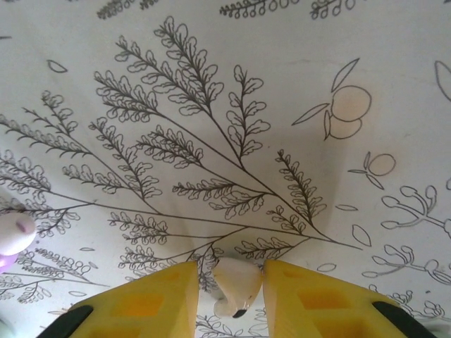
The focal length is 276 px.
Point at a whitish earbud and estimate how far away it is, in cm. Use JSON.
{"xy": [237, 288], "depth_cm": 8.8}
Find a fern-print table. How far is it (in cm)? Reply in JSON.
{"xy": [211, 106], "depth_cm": 6.6}
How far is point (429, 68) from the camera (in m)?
0.060
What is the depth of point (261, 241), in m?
0.089
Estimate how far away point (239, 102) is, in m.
0.066
